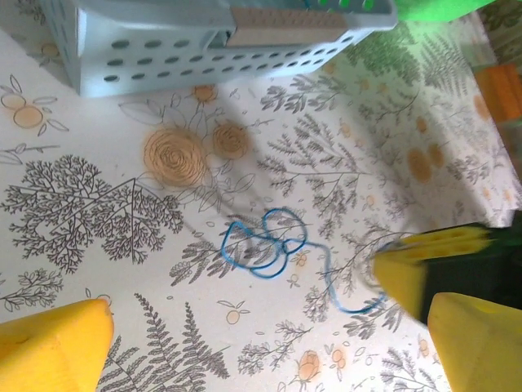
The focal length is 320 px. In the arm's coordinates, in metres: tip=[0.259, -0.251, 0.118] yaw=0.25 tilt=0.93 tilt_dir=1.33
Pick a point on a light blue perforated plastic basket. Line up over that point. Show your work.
Light blue perforated plastic basket: at (122, 46)
Spot straight below the gripper: (172, 310)
Offset right in the picture ≈ -0.049 m
Offset up in the picture ≈ 0.112 m
Picture right, in the arm's axes = (cos(yaw), sin(yaw)) = (cos(0.25), sin(0.25)) = (0.969, 0.247)
Picture up, in the arm's axes = (-sin(yaw), cos(yaw)) = (-0.247, 0.969)
Move = offset right · picture right + offset up · picture up = -0.049 · (0.969, 0.247) + 0.112 · (-0.247, 0.969) = (-0.075, 0.096) m
Target = tip + move = (0.259, -0.251) + (-0.075, 0.096) = (0.184, -0.155) m
Length of the move = √((-0.075)² + 0.096²) = 0.122 m
Already lined up (within 0.02 m)? 0.122 ≥ 0.02, so no
